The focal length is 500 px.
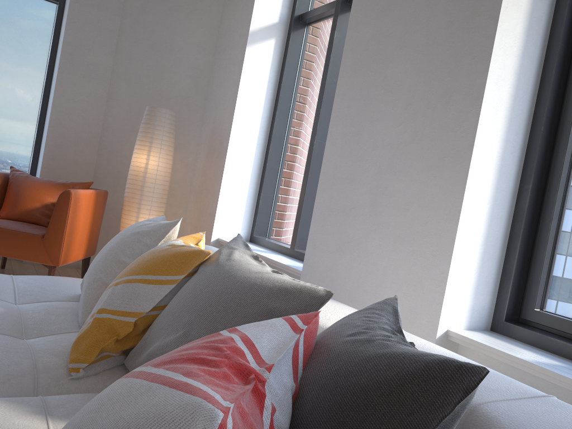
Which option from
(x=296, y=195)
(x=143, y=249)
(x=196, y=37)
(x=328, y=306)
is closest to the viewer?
(x=328, y=306)

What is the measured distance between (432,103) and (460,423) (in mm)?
1637

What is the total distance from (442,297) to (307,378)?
140cm

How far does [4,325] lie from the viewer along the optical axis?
5.37 feet

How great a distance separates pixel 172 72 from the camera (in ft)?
14.8

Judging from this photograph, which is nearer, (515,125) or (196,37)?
(515,125)

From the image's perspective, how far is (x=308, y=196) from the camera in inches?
139

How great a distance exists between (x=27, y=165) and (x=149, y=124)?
5.32 feet

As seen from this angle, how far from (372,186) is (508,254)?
681mm

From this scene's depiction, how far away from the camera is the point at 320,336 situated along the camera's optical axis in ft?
2.82

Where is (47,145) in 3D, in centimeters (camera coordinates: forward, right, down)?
(445, -214, -62)

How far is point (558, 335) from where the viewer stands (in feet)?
6.62

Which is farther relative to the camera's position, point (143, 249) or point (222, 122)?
point (222, 122)

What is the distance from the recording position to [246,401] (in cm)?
54

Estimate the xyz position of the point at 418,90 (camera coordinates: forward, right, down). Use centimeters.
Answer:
(226, 60, -56)

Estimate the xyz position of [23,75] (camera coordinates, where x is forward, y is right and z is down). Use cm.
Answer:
(469, -249, -131)

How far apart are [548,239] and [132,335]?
5.57 ft

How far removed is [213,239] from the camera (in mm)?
3935

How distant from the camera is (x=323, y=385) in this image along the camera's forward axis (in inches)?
27.0

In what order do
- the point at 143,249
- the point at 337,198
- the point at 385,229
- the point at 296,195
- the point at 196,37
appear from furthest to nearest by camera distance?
the point at 196,37
the point at 296,195
the point at 337,198
the point at 385,229
the point at 143,249

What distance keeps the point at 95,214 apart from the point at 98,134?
3.61 ft

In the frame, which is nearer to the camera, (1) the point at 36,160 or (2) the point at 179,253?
(2) the point at 179,253

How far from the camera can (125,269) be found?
156cm
